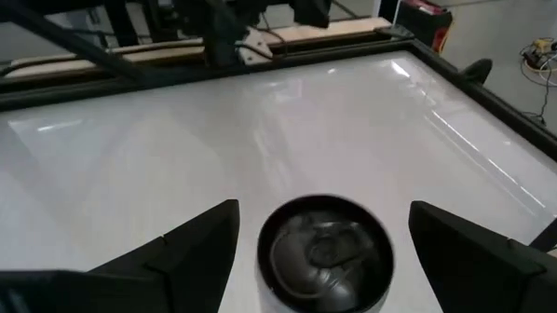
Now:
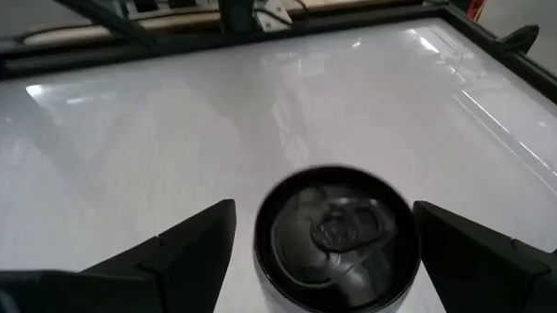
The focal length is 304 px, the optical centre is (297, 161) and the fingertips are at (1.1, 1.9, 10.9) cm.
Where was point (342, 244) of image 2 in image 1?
[330, 261]
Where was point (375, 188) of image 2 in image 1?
[355, 213]
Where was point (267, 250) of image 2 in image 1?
[267, 267]
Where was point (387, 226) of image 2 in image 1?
[366, 244]
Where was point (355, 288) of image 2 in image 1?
[341, 297]
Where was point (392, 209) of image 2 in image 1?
[370, 229]
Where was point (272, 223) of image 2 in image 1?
[271, 246]
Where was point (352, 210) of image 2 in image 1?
[336, 232]
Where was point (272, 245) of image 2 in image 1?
[272, 263]
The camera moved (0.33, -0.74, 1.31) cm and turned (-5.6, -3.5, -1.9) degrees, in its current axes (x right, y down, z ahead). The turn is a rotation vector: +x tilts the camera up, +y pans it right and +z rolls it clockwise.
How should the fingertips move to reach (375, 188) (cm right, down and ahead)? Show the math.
Same point in image 1: (355, 213)
Lens distortion: small
Corrected for the turn = (355, 213) rotated by (5.6, 3.5, 1.9) degrees = (372, 186)
Disparity in x = 372 - 375 = -3 px, too small to triangulate
Depth ≈ 10.7 cm
Right of the camera = (x - centre x) × depth / focal length = (375 - 297) × 10.7 / 304 = 2.7 cm
Down from the camera = (y - centre y) × depth / focal length = (188 - 161) × 10.7 / 304 = 1.0 cm
Offset = (right, down, depth) - fingertips = (2.7, 1.0, 10.7) - (1.1, 1.9, 10.9) = (1.6, -0.9, -0.2) cm
Is that point where the fingertips would close? yes
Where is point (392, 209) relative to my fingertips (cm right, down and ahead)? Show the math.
Same point in image 1: (370, 229)
Lens distortion: small
Corrected for the turn = (370, 229) rotated by (5.6, 3.5, 1.9) degrees = (387, 202)
Disparity in y = 202 - 209 = -7 px, too small to triangulate
Depth ≈ 10.3 cm
Right of the camera = (x - centre x) × depth / focal length = (392 - 297) × 10.3 / 304 = 3.2 cm
Down from the camera = (y - centre y) × depth / focal length = (209 - 161) × 10.3 / 304 = 1.6 cm
Offset = (right, down, depth) - fingertips = (3.2, 1.6, 10.3) - (1.1, 1.9, 10.9) = (2.1, -0.3, -0.6) cm
Is that point where the fingertips would close? maybe
